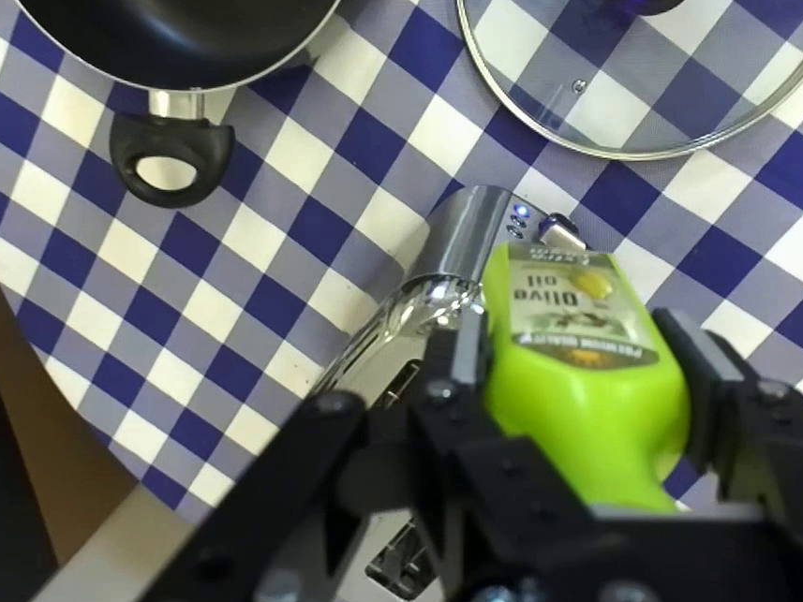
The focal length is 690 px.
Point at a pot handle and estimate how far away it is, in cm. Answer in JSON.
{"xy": [184, 139], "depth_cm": 42.7}
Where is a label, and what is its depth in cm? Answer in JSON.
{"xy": [575, 315], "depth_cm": 15.8}
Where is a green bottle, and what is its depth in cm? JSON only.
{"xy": [584, 382], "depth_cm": 13.4}
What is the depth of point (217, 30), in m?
0.49
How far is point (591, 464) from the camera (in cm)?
12.4
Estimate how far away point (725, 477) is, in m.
0.13
